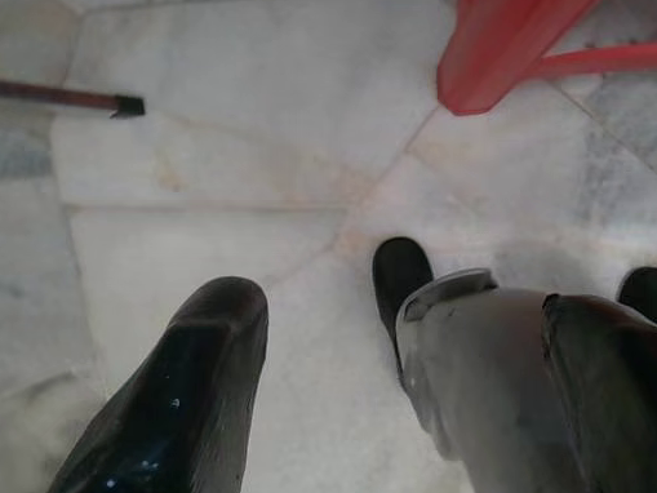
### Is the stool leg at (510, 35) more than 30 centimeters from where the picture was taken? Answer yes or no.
Yes

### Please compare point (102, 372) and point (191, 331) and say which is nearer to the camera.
point (191, 331)

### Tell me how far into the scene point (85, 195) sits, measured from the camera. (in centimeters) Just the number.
65.6

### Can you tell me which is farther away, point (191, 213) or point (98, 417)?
point (191, 213)

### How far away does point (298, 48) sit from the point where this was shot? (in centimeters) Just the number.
63.5

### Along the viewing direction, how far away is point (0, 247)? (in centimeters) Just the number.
66.6

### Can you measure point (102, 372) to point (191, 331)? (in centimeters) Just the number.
65.7

